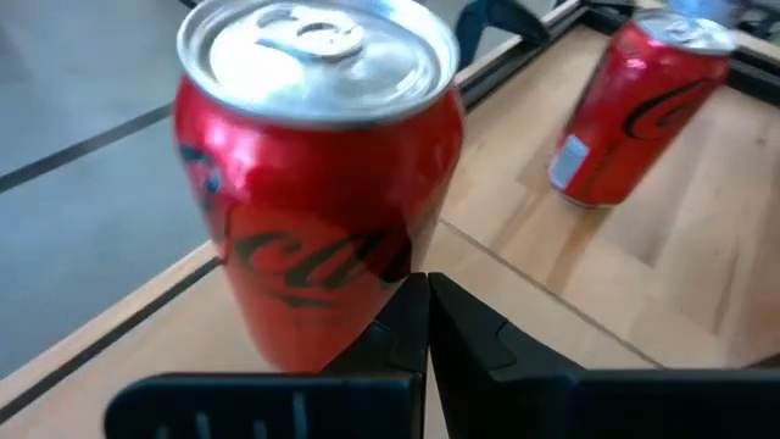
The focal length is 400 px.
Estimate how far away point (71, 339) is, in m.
0.190
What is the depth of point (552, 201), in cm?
29.9
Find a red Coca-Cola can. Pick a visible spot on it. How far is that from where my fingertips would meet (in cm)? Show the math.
Where the fingertips would meet: at (429, 292), depth: about 11.0 cm
Red Coca-Cola can: at (662, 71), depth: about 21.2 cm
Forward = object depth - fingertip depth = 21.2 - 11.0 = 10.2 cm
Right of the fingertips: about 13.6 cm
Down from the fingertips: about -10.1 cm
Distance = sqrt(forward^2 + right^2 + down^2) = sqrt(10.2^2 + 13.6^2 + (-10.1)^2) = 19.8 cm
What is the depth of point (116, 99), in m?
1.600
